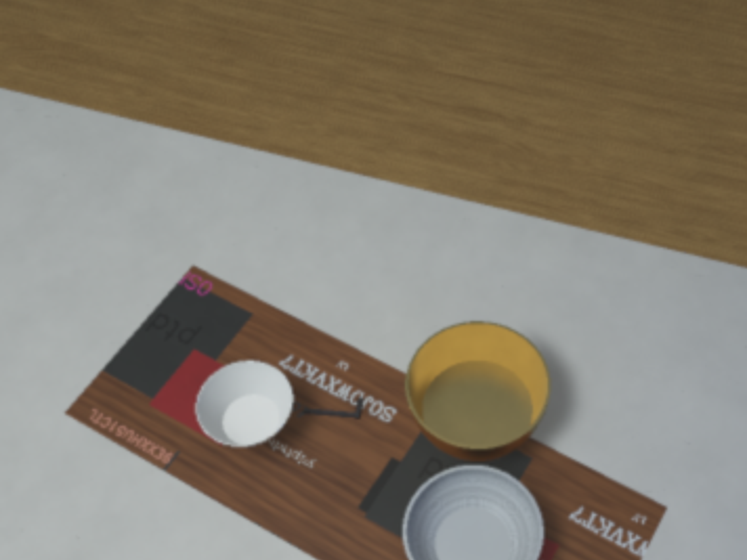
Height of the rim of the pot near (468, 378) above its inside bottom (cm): 5.7 cm
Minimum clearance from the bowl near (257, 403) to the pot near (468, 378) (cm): 11.7 cm
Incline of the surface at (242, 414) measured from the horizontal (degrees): 0°
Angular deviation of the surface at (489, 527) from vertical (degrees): 89°
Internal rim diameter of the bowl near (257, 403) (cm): 9.6 cm
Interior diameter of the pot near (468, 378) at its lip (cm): 14.3 cm
